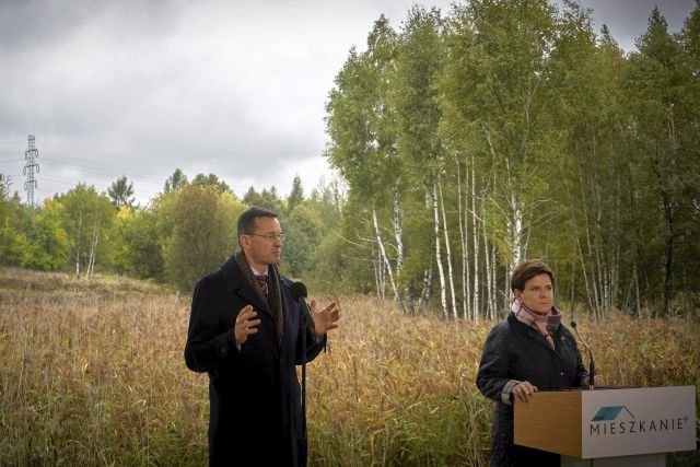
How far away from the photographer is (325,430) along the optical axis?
5035mm

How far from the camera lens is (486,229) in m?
16.7

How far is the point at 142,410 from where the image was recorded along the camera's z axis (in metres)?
5.23

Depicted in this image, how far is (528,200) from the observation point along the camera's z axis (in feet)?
48.8

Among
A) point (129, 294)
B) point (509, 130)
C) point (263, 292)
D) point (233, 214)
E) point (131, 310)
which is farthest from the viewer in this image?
point (233, 214)

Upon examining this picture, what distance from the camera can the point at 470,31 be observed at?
47.1 ft

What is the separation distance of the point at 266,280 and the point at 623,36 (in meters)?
22.1

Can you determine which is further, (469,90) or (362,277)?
(362,277)

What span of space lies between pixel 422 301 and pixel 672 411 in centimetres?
1600

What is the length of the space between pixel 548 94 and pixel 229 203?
29848mm

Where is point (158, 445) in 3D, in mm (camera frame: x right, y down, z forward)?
(-1530, 1691, 5012)

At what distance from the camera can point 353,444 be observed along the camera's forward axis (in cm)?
467

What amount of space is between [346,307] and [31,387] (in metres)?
8.35

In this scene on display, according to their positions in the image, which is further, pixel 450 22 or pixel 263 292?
pixel 450 22

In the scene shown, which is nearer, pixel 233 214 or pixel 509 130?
pixel 509 130

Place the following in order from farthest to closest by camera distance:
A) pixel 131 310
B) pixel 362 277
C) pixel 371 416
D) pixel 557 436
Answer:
pixel 362 277 → pixel 131 310 → pixel 371 416 → pixel 557 436

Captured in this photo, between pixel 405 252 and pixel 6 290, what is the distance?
1340 centimetres

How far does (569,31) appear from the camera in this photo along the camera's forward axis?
1430 centimetres

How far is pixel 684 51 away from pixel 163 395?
16.0 metres

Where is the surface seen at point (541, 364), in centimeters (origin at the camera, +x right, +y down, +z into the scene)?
(88, 60, 288)

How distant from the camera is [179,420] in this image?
5.21 metres

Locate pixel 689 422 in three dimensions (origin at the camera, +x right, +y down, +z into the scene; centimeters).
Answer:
(117, 65, 217)

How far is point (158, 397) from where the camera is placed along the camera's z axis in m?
5.66
